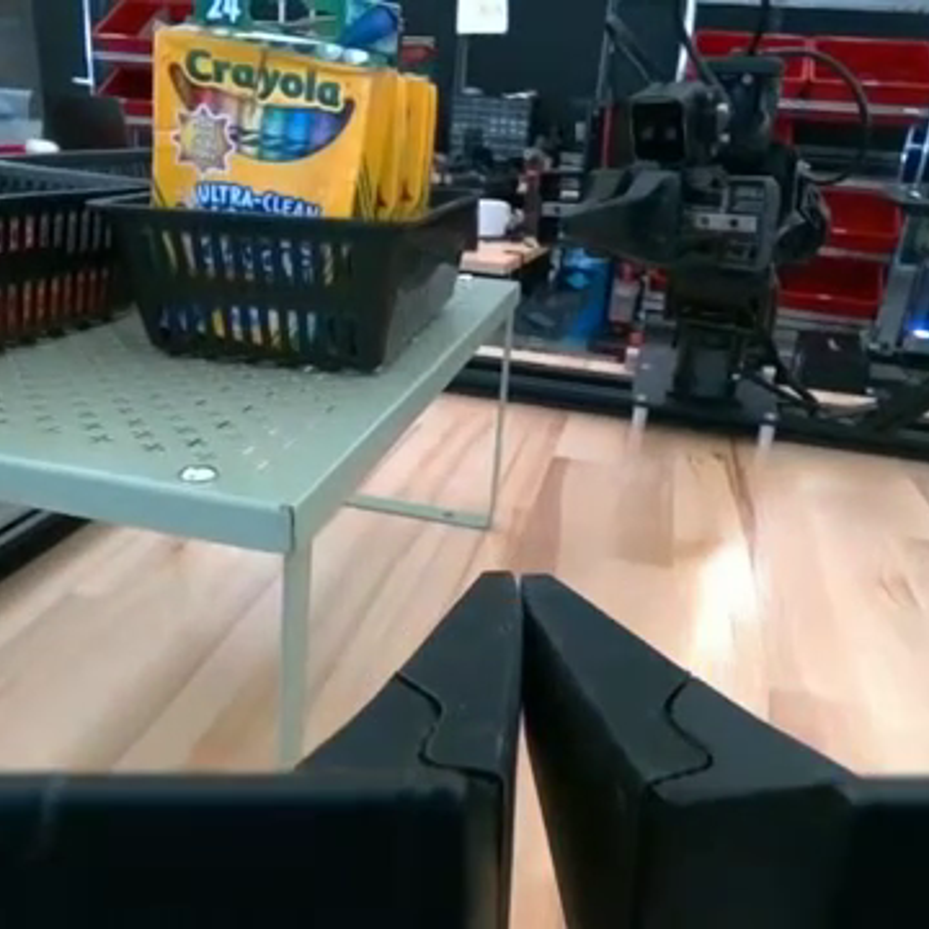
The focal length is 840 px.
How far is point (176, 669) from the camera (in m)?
0.377
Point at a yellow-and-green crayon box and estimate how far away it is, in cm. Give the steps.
Position in the image: (264, 112)
Opposite edges: (156, 119), (368, 123)
Span in the image = sqrt((368 - 156)**2 + (123 - 119)**2) = 212 px
Real span ~ 6.9 cm
Distance = focal length * real span / span in the image = 840 * 6.9 / 212 = 27.3 cm
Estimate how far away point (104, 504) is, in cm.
20.1
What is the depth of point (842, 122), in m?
3.531
